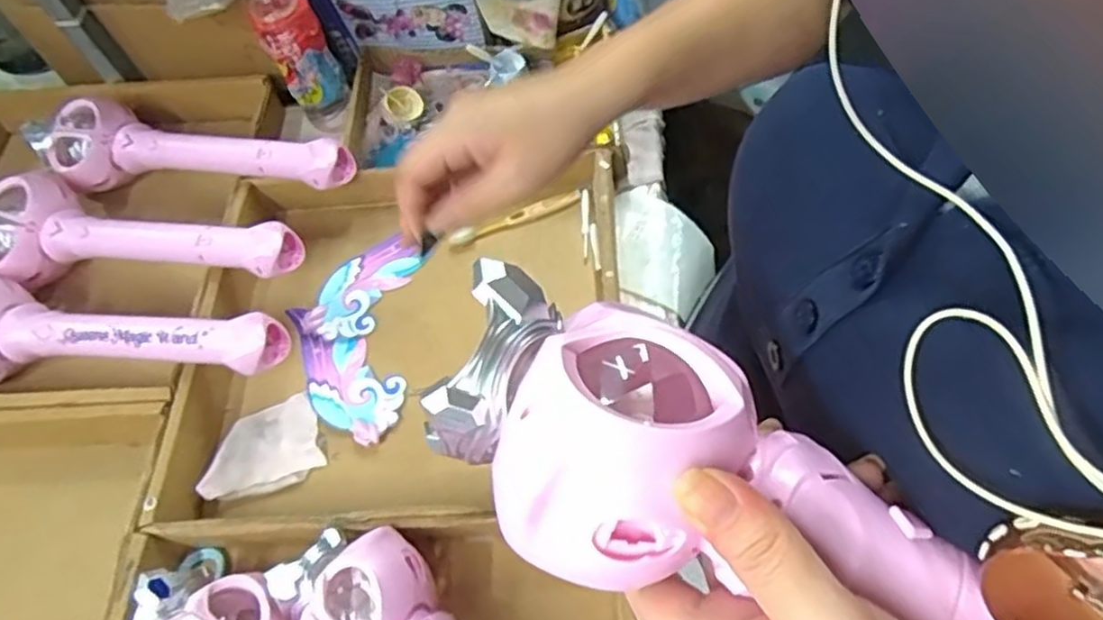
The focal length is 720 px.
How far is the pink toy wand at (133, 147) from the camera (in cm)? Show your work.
Edge pixels: (30, 147), (345, 147)
True size ~ 33.1 cm
Apparent size = 345 - 30 = 315 px
Depth = focal length * true size / apparent size = 720 * 33.1 / 315 = 75.7 cm
